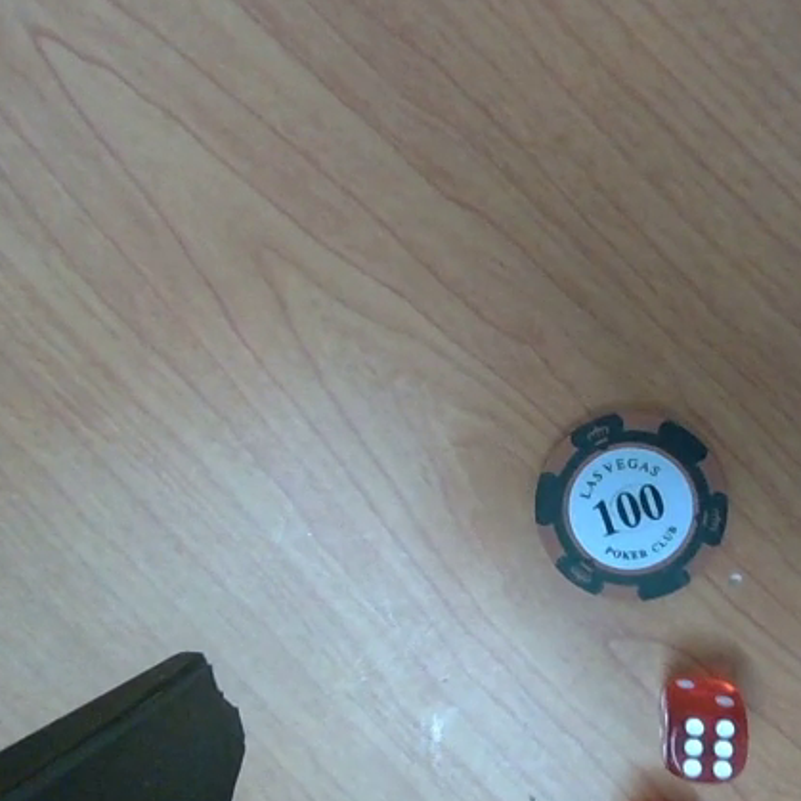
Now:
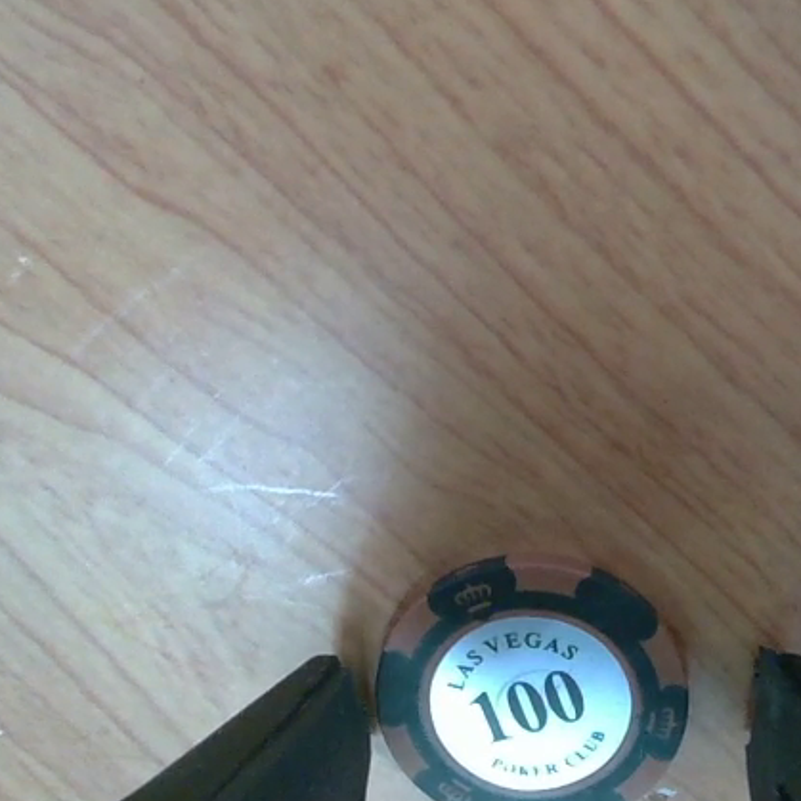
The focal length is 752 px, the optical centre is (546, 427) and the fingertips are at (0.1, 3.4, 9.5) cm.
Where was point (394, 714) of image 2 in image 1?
[546, 516]
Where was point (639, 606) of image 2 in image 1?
[696, 440]
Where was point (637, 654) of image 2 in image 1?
[695, 471]
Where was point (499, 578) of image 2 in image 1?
[614, 422]
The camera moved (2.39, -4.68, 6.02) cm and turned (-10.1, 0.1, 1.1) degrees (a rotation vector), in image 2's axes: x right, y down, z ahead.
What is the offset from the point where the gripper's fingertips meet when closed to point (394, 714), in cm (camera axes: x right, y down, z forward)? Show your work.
Match in image 1: (546, 516)
Lens distortion: small
Corrected for the turn = (546, 516) rotated by (10.1, -0.1, -1.1) degrees = (545, 383)
Disparity in y = 383 − 714 = -331 px
Pixels from centre = 383 − 427 = -44 px
Depth = (focal length × move down − pixels from centre × move ahead) / disparity = (752 × (-4.68) − (-44) × 6.02) / (-331) = (-3519.36 − (-264.88)) / (-331) = -3254.48 / (-331) = 9.8 cm
Right of the camera = (x − centre x) × depth / focal length = (394 − 546) × 9.8 / 752 = -2.0 cm
Down from the camera = (y − centre y) × depth / focal length = (714 − 427) × 9.8 / 752 = 3.7 cm
From the fingertips = (right, down, depth) − fingertips = (-2.0, 3.7, 9.8) − (0.1, 3.4, 9.5) = (-2.1, 0.3, 0.3) cm
Between the fingers? maybe
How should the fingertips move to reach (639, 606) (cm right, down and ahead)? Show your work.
Match in image 1: (696, 440)
Lens distortion: small
Corrected for the turn = (696, 440) rotated by (10.1, -0.1, -1.1) degrees = (696, 304)
Disparity in y = 304 − 606 = -302 px
Pixels from centre = 304 − 427 = -123 px
Depth = (focal length × move down − pixels from centre × move ahead) / disparity = (752 × (-4.68) − (-123) × 6.02) / (-302) = (-3519.36 − (-740.46)) / (-302) = -2778.9 / (-302) = 9.2 cm
Right of the camera = (x − centre x) × depth / focal length = (639 − 546) × 9.2 / 752 = 1.1 cm
Down from the camera = (y − centre y) × depth / focal length = (606 − 427) × 9.2 / 752 = 2.2 cm
From the fingertips = (right, down, depth) − fingertips = (1.1, 2.2, 9.2) − (0.1, 3.4, 9.5) = (1.0, -1.2, -0.3) cm
Between the fingers? maybe
